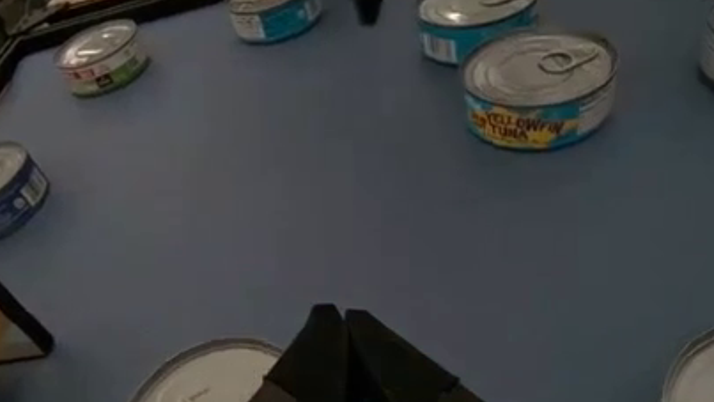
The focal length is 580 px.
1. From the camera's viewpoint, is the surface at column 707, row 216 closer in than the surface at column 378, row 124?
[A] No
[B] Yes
B
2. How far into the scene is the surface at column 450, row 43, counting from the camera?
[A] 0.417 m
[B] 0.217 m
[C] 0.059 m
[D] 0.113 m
A
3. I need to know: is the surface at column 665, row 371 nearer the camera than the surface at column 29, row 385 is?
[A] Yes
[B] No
A
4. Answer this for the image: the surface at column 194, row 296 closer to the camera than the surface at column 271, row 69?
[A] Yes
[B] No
A
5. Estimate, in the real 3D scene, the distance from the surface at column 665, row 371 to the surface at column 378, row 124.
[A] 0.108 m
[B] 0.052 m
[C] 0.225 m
C
